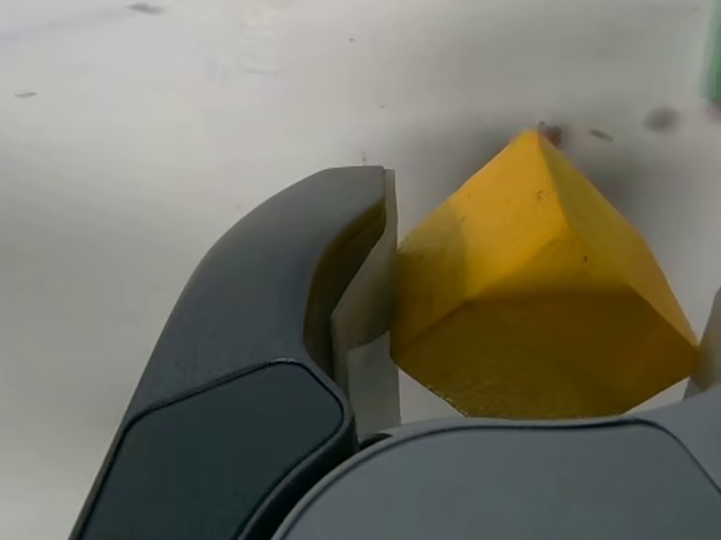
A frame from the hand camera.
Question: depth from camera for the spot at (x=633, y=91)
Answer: The spot at (x=633, y=91) lies at roughly 21.8cm from the camera.

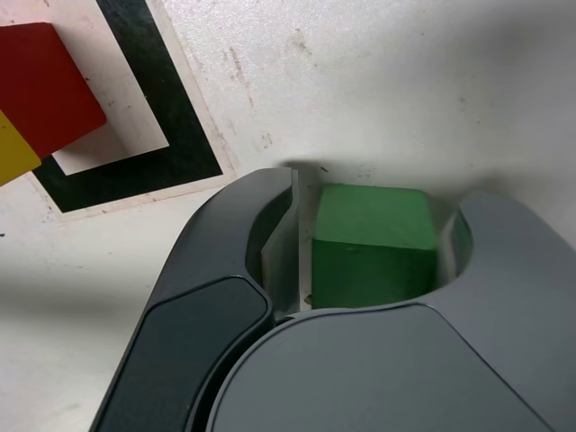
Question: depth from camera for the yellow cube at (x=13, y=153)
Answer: The yellow cube at (x=13, y=153) lies at roughly 11.5cm from the camera.

